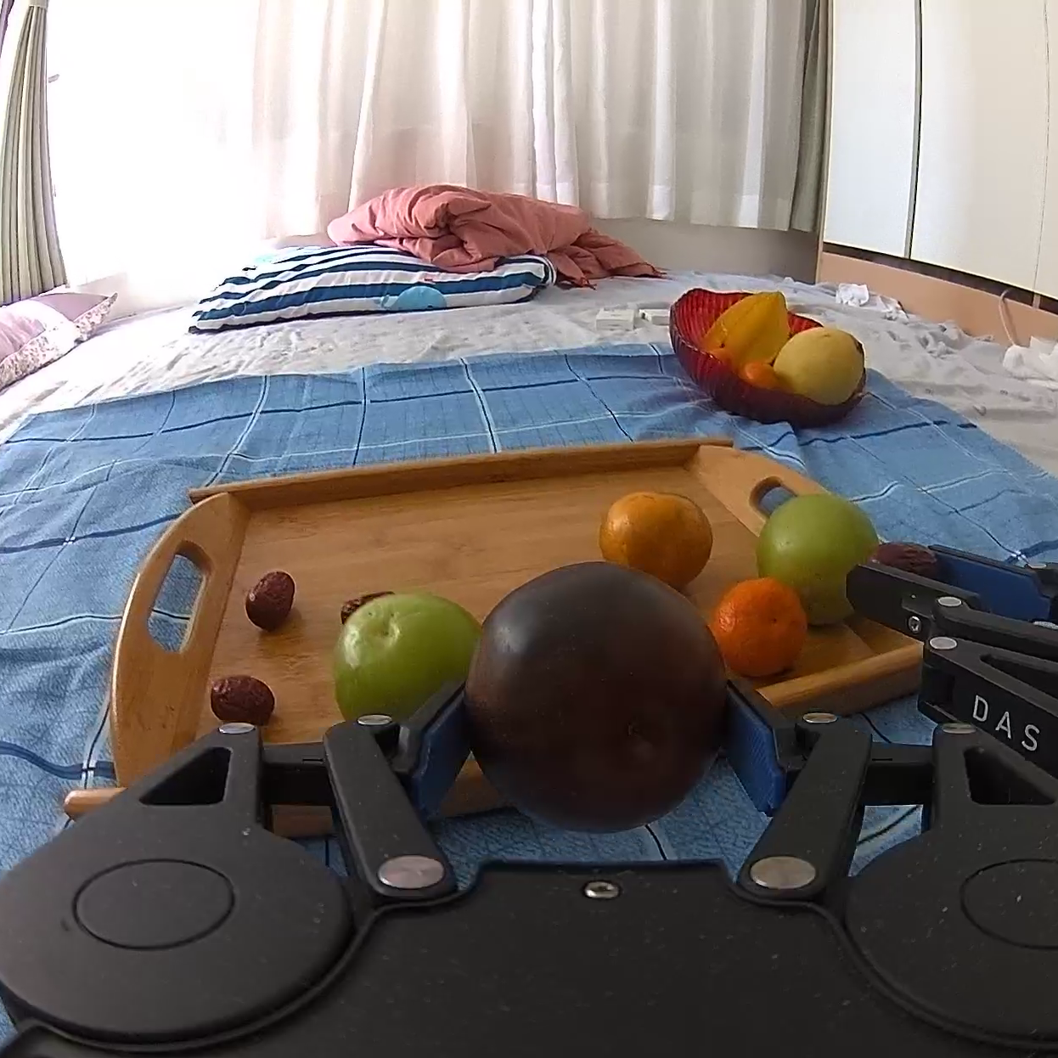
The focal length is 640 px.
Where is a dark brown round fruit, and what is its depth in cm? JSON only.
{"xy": [596, 695], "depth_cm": 12.0}
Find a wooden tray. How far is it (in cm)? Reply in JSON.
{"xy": [468, 526], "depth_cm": 36.0}
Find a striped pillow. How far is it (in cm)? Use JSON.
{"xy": [375, 284], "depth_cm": 103.3}
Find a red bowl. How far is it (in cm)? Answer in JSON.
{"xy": [760, 398], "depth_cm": 56.4}
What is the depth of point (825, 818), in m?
0.070
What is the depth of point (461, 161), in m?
1.441
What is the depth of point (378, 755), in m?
0.087
